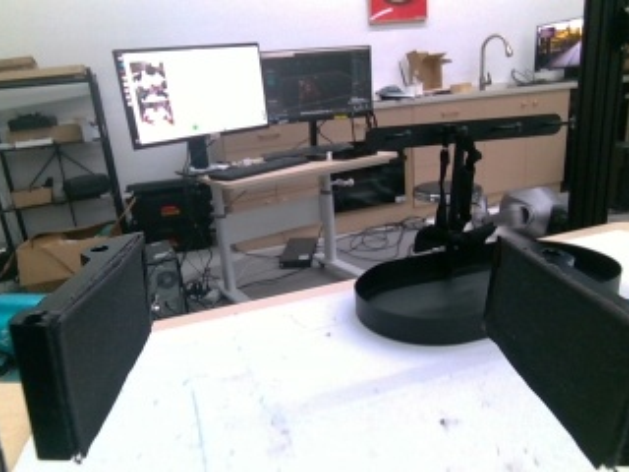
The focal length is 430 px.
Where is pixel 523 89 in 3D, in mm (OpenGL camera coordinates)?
(1474, 1039, -3157)

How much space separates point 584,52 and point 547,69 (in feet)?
9.02

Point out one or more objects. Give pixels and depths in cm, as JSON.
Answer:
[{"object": "tray", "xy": [449, 295], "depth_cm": 51.2}]

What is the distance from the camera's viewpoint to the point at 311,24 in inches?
122.47

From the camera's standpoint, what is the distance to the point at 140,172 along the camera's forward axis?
294.2 cm

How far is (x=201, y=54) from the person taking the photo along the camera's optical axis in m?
1.65

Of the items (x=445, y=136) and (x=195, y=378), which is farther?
(x=445, y=136)

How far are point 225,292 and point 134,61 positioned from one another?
41.27 inches

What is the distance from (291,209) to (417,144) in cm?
159.4

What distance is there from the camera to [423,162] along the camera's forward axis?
3064 millimetres

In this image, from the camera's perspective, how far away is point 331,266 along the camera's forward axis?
225.4cm

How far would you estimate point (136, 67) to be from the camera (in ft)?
4.97

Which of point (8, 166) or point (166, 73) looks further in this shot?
point (8, 166)

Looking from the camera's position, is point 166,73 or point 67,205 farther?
point 67,205

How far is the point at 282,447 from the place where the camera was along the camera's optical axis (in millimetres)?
299

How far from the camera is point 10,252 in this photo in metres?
2.54

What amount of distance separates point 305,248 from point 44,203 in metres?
1.68

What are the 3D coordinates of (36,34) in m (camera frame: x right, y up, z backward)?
(-1.741, 1.265, -2.507)
